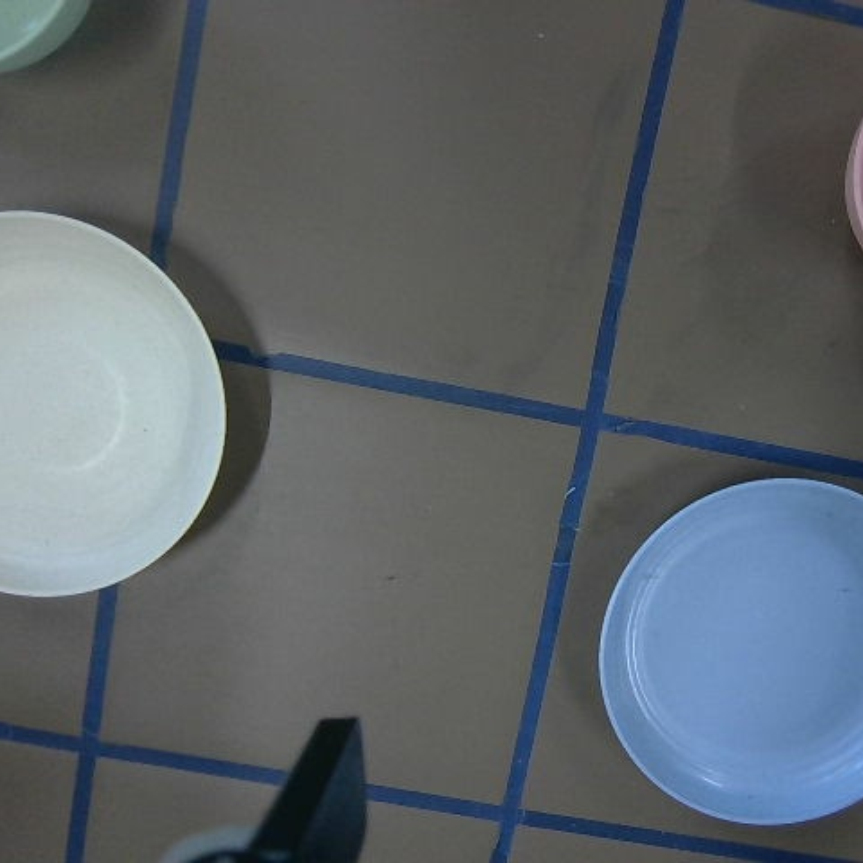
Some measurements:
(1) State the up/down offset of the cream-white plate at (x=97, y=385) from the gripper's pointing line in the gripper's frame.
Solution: Up: 5.0cm
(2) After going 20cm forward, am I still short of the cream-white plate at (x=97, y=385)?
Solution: Yes
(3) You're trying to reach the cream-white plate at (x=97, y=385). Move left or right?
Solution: Left
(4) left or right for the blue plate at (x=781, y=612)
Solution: Right
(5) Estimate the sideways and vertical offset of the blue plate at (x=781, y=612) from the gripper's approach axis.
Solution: Right: 12.1cm and down: 8.3cm
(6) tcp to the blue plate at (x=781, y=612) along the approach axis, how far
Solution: 31.9cm
